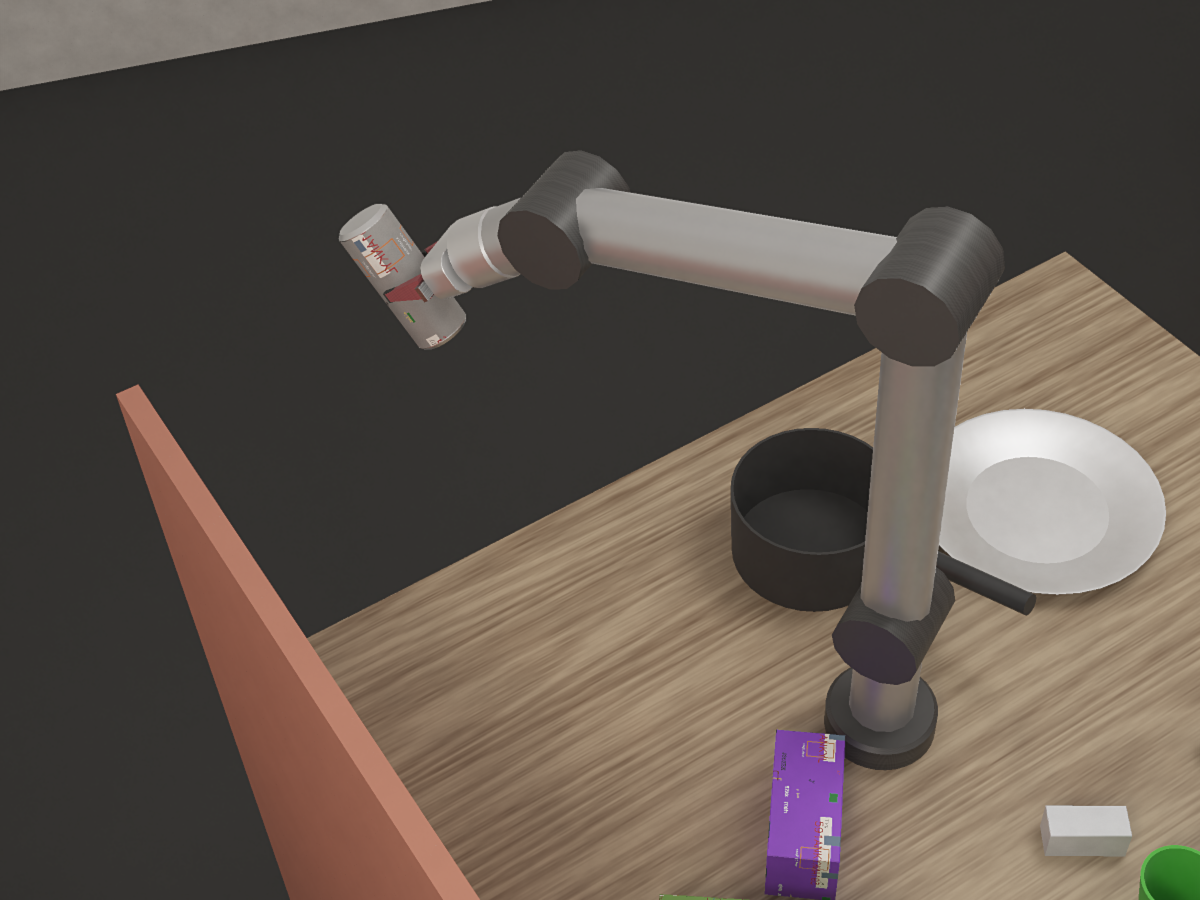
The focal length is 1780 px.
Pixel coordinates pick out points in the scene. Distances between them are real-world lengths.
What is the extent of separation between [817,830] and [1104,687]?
14.24 inches

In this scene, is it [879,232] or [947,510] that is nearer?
[947,510]

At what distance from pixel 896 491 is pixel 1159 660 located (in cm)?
48.7

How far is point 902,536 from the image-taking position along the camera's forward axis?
145.6cm

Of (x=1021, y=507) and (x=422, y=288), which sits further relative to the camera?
(x=1021, y=507)

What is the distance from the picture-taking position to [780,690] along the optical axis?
174.3 cm

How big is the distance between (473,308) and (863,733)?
61.49 inches

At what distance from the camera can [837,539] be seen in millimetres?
1864

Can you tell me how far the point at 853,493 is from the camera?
6.202 ft

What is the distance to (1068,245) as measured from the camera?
10.219 feet

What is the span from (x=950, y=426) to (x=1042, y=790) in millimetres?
459

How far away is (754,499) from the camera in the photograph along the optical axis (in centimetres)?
189.0

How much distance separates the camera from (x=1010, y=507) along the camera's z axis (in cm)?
188.4

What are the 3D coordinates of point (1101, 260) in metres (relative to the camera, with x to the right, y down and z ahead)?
(0.871, -0.329, 3.085)

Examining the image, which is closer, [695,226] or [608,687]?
[695,226]

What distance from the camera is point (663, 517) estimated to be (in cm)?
189.9

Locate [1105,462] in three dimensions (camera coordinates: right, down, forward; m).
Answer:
(0.544, 0.013, 1.911)
